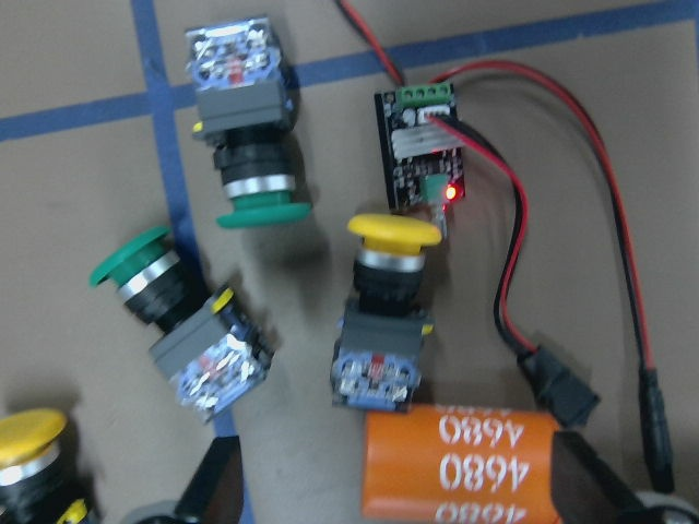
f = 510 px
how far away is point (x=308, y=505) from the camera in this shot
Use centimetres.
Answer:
Its depth is about 24.6 centimetres.
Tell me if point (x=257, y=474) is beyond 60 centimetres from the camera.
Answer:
no
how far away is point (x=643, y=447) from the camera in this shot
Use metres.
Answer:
The camera is 0.241 metres from point (x=643, y=447).
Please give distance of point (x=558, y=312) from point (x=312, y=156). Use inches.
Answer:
Around 5.2 inches.
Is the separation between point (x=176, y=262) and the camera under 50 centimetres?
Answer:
yes
